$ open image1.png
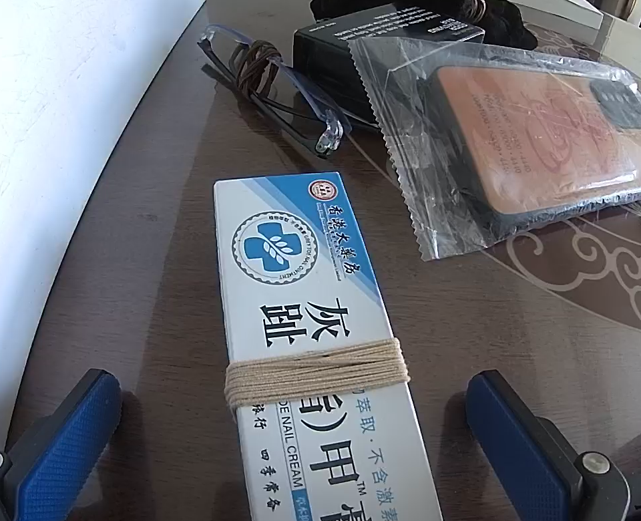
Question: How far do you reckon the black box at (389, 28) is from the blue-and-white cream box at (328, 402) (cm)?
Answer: 18.4

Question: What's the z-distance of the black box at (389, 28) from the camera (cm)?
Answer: 18.7

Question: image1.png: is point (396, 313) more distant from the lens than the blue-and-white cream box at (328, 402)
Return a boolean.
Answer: True

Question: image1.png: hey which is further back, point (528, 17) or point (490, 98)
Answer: point (528, 17)

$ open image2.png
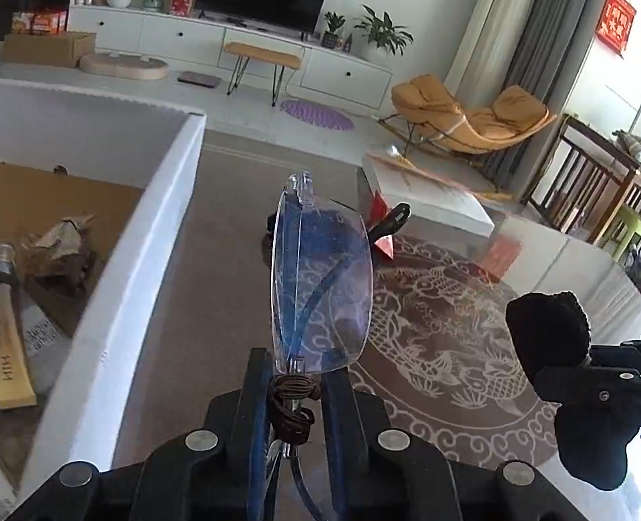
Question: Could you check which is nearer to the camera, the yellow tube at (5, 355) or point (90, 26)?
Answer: yellow tube at (5, 355)

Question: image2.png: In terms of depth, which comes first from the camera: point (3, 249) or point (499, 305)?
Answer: point (3, 249)

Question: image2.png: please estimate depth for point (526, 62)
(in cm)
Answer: 239.7

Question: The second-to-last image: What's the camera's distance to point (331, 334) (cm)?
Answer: 10.0

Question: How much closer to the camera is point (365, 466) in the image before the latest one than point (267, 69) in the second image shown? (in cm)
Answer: 248.5

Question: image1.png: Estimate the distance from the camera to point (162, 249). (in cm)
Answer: 14.3

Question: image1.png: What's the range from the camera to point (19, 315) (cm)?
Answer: 10.8

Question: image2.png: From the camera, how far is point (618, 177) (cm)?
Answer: 191.1

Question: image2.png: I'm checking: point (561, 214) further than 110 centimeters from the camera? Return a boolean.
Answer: True

